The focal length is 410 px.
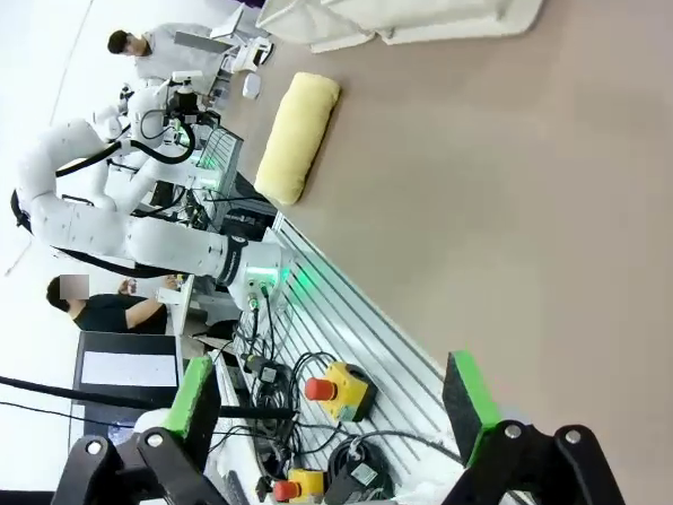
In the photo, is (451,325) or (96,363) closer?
(451,325)

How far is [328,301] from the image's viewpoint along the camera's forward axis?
2.695ft

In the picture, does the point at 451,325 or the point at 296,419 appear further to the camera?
the point at 296,419

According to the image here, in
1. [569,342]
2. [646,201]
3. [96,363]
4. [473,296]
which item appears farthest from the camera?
[96,363]

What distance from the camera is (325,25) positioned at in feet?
1.888

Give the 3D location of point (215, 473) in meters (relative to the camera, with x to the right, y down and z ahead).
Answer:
(-0.373, 0.676, 1.088)

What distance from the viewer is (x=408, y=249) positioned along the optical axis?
0.417m

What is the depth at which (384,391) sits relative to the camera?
0.623 m

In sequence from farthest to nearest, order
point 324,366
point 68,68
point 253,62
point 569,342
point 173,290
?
point 68,68, point 173,290, point 253,62, point 324,366, point 569,342

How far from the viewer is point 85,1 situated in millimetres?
3420

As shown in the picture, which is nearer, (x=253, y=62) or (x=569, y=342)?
(x=569, y=342)

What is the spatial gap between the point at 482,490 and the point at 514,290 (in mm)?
241

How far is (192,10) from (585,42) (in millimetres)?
5033

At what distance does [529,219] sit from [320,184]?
1.257 ft

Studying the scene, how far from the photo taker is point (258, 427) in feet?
3.035

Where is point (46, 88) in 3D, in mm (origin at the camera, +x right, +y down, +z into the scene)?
(-3318, -1883, 3581)

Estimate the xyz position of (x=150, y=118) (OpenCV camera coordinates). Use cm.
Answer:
(-49.7, -36.0, 97.8)

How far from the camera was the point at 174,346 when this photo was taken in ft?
4.215

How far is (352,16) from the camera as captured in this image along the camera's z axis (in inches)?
18.03

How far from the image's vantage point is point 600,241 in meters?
0.240

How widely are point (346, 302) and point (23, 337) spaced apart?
159.89 inches

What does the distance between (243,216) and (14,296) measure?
11.432ft

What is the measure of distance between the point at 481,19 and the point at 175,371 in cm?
123.5
